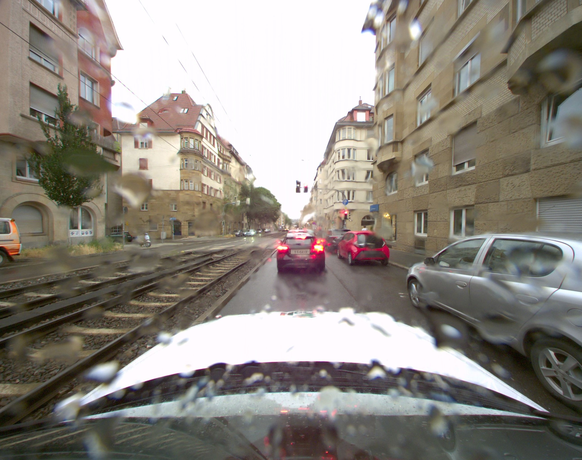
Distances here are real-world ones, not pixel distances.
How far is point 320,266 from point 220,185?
43.6 meters

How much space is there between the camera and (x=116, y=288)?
5538mm

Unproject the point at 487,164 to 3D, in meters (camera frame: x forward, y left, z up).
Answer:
(7.72, -6.83, 2.25)

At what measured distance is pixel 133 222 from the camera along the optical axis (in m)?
34.6

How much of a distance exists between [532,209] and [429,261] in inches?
209

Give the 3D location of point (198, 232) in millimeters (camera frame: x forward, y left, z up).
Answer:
(36051, 15996, -593)

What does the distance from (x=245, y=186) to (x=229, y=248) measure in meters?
42.4

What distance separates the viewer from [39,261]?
1012 cm

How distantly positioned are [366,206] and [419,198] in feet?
74.5

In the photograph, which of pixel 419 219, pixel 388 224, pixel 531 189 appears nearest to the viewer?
pixel 531 189

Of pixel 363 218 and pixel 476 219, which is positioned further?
pixel 363 218

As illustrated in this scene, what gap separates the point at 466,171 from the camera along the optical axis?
868 centimetres

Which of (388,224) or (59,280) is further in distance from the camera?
(388,224)

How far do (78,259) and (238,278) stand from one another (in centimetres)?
1038

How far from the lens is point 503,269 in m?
2.78

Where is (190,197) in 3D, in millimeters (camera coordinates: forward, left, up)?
(34139, 16327, 4830)

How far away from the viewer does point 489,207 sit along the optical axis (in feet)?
25.1

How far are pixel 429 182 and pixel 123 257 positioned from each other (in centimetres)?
1645

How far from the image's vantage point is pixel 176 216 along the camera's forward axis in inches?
1360

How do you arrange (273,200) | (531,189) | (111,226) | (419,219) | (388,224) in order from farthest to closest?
(273,200)
(111,226)
(388,224)
(419,219)
(531,189)

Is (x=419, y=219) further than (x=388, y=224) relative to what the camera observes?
No

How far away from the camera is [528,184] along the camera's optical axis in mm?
6370

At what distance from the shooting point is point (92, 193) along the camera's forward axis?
1352cm
